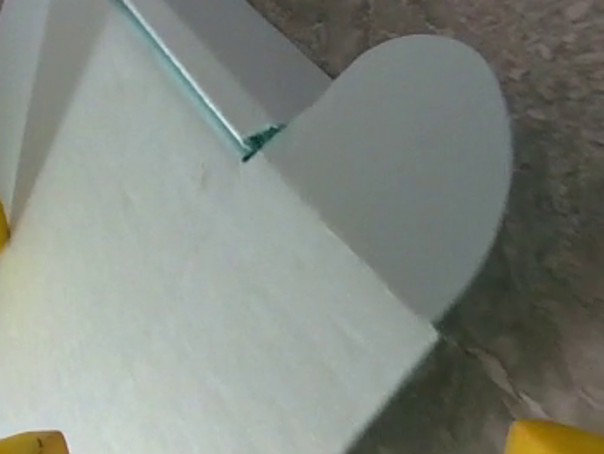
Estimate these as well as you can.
[request] Depth of the surface at <304, 334> from the viewer (m)?
[reply] Roughly 0.105 m.
[request] distance from camera to the surface at <578, 157> (m)?
[reply] The depth is 0.110 m.
[request] Who's closer to the camera, the surface at <423, 216> or the surface at <515, 71>?
[reply] The surface at <423, 216>, I think.
[request] Distance from the surface at <199, 28> to the surface at <601, 370> (m)?
[reply] Around 0.091 m.
